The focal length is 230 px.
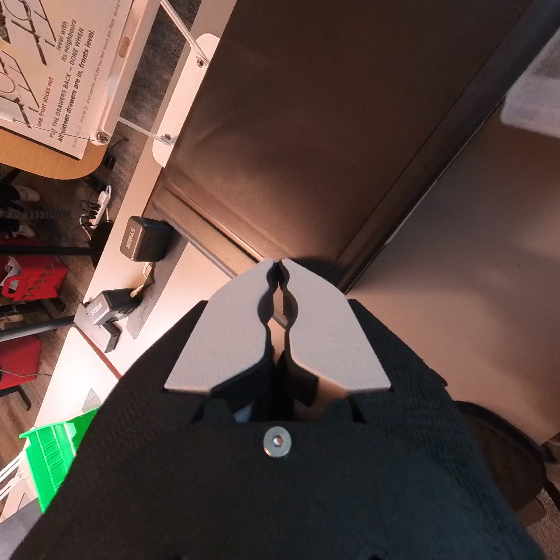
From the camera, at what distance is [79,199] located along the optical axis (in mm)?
1656

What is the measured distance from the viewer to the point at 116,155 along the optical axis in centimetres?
149.3

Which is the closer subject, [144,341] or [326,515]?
[326,515]

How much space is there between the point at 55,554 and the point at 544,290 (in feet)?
1.311

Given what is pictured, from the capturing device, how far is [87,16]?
227 mm

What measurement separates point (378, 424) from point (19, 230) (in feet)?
9.230

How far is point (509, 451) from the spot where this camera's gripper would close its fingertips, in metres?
0.359

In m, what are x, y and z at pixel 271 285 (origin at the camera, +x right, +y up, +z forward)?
(-0.004, -0.002, 0.109)

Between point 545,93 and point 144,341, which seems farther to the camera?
point 144,341

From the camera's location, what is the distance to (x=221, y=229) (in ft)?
0.528

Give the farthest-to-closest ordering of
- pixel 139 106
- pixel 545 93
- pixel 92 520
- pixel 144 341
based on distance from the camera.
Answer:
pixel 139 106
pixel 144 341
pixel 545 93
pixel 92 520

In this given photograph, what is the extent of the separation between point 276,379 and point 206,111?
13.80 inches

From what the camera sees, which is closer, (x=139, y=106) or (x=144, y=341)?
(x=144, y=341)

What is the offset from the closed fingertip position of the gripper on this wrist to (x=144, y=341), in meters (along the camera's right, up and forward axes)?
(-0.295, -0.143, 0.367)

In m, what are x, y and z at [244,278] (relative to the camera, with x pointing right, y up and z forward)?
(-0.016, 0.001, 0.108)

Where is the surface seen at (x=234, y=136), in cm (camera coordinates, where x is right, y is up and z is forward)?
(-2.9, 9.3, 15.2)

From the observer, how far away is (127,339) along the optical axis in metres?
0.531

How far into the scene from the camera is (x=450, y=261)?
0.292 meters

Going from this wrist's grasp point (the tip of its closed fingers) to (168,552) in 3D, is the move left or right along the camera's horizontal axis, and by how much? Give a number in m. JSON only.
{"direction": "left", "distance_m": 0.017}

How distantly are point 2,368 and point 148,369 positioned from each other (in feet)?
9.594

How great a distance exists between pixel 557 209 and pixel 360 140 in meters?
0.286

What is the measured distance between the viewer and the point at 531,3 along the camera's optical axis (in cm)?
9.5

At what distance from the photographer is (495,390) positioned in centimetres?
28.5

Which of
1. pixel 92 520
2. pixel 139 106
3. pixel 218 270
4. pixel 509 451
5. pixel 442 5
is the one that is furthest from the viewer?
pixel 139 106

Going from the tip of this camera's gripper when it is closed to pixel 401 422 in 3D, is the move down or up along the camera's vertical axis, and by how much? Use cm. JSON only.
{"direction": "down", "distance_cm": 4.4}

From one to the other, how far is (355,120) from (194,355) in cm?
13.6

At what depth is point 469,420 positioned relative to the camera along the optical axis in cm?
28.3
